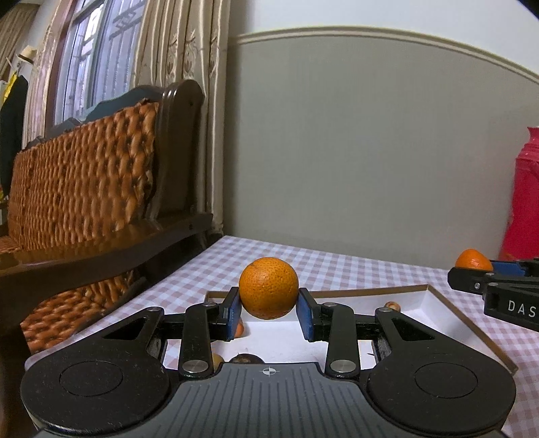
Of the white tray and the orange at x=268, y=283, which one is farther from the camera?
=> The white tray.
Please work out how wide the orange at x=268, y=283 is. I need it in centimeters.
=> ~3.3 centimeters.
